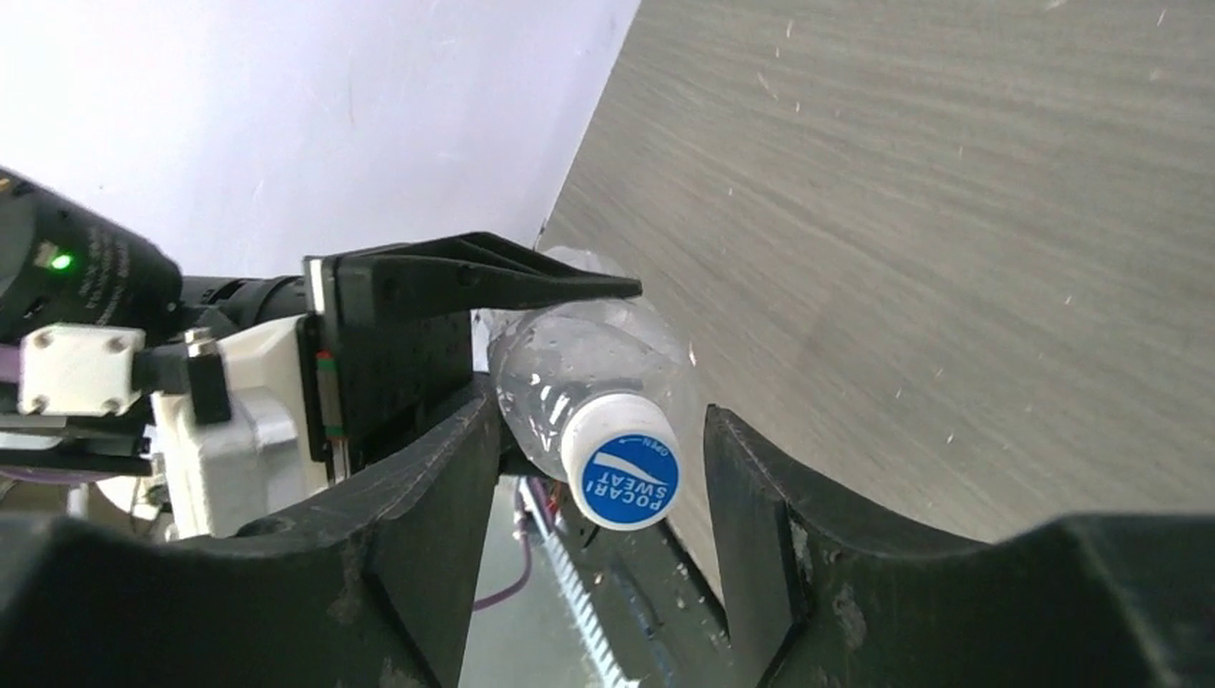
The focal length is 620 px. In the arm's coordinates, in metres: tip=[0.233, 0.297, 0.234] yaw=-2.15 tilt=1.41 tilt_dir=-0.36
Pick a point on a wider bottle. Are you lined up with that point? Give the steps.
Wider bottle: pixel (592, 366)
Where the gripper would land if lowered vertically: (618, 420)
Offset right in the image ≈ -0.029 m
Offset up in the image ≈ 0.025 m
Image right, in the arm's axes = (cos(yaw), sin(yaw)) = (cos(-2.15), sin(-2.15)) = (-0.547, -0.837)
Image up, in the arm's axes = (-sin(yaw), cos(yaw)) = (0.837, -0.547)
Move = offset right · image right + offset up · image up = -0.029 · (-0.547, -0.837) + 0.025 · (0.837, -0.547) = (0.037, 0.011) m
New position = tip + move = (0.233, 0.297) + (0.037, 0.011) = (0.270, 0.308) m
Length of the move = √(0.037² + 0.011²) = 0.039 m
Lined up (within 0.02 m)? 0.039 ≥ 0.02, so no
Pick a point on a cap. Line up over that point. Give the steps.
Cap: pixel (618, 436)
Where the gripper would land if lowered vertically: (618, 420)
Offset right in the image ≈ 0.002 m
Offset up in the image ≈ -0.005 m
Image right, in the arm's axes = (cos(yaw), sin(yaw)) = (cos(-2.15), sin(-2.15)) = (-0.547, -0.837)
Image up, in the arm's axes = (-sin(yaw), cos(yaw)) = (0.837, -0.547)
Move = offset right · image right + offset up · image up = 0.002 · (-0.547, -0.837) + (-0.005) · (0.837, -0.547) = (-0.005, 0.001) m
New position = tip + move = (0.233, 0.297) + (-0.005, 0.001) = (0.228, 0.298) m
Length of the move = √((-0.005)² + 0.001²) = 0.005 m
Lined up to begin with (within 0.02 m)? 0.005 < 0.02, so yes
